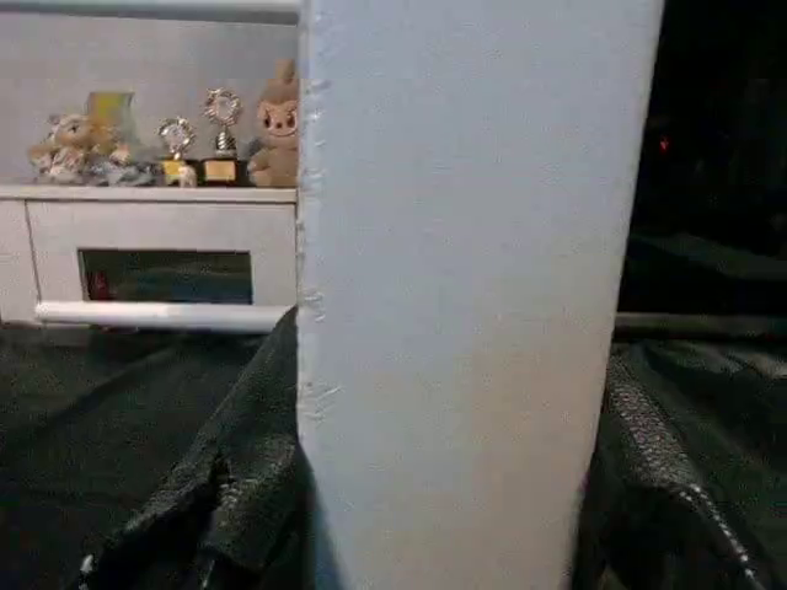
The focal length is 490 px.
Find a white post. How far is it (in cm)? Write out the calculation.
Pixel: (474, 128)
Endpoints: (300, 293), (615, 296)
Size in the image = √((615 - 300)² + (296 - 293)²) = 315 px
Actual size ≈ 4.6 cm
Distance from the camera = focal length · actual size / size in the image = 490 · 4.6 / 315 = 7.2 cm
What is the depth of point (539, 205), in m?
0.07
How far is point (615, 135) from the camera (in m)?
0.07
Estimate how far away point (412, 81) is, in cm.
6.5
